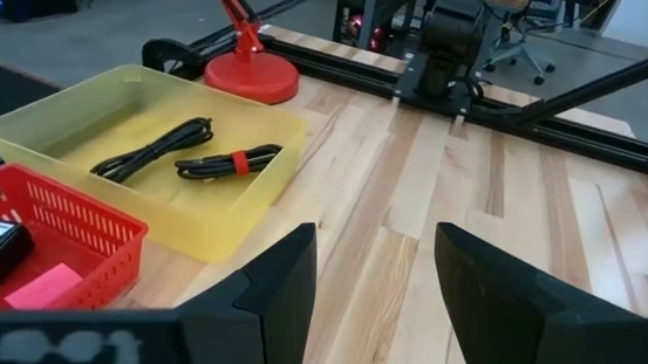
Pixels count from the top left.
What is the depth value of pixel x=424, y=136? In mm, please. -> Pixel x=424, y=136 sits about 563 millimeters away.
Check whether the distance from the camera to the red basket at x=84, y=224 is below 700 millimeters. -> Yes.
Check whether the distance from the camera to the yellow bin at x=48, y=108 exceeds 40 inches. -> No.
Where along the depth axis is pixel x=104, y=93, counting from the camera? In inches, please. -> Roughly 18.3 inches.
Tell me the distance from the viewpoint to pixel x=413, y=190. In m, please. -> The camera is 0.463 meters from pixel x=413, y=190.
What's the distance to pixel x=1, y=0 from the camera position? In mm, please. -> Somewhere near 2560 millimeters.
